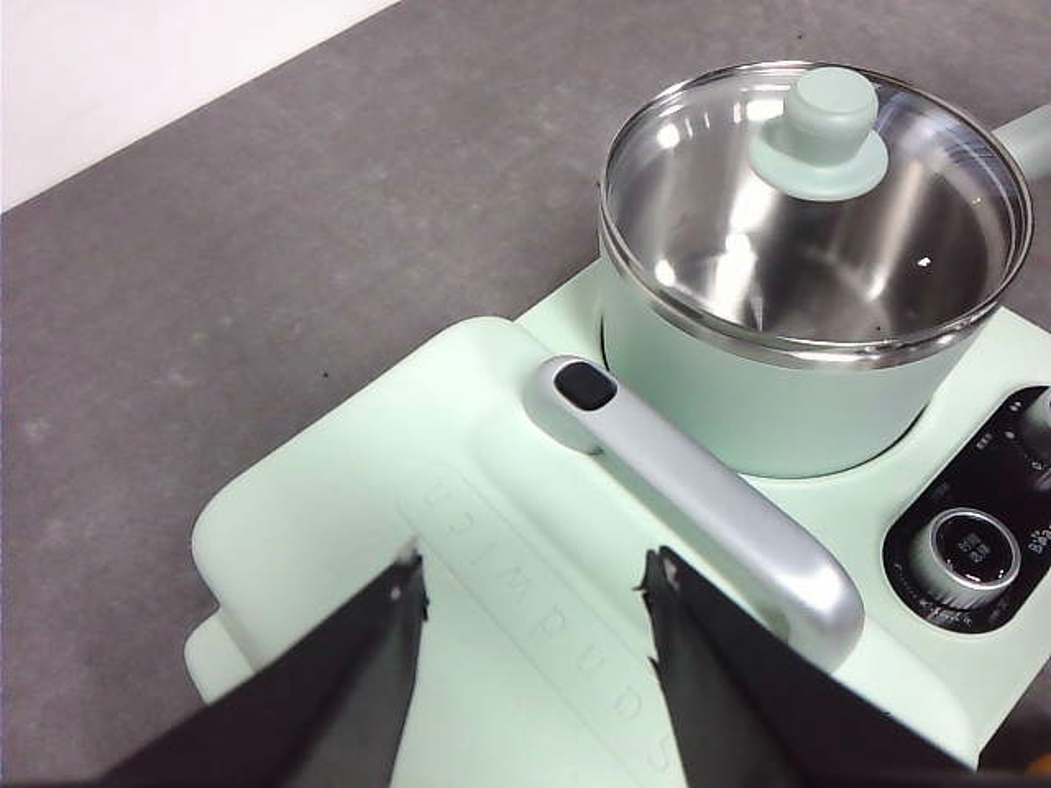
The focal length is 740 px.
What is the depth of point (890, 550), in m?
0.30
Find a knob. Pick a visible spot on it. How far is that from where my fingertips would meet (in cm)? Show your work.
Where the fingertips would meet: pixel (543, 573), depth ≈ 12.3 cm
Knob: pixel (964, 558), depth ≈ 27.9 cm
Forward = object depth − fingertip depth = 27.9 − 12.3 = 15.6 cm
Right of the fingertips ≈ 15.8 cm
Down from the fingertips ≈ 3.1 cm
Total distance = √(forward² + right² + down²) = √(15.6² + 15.8² + 3.1²) = 22.4 cm
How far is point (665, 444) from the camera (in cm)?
25.3
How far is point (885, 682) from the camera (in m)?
0.24
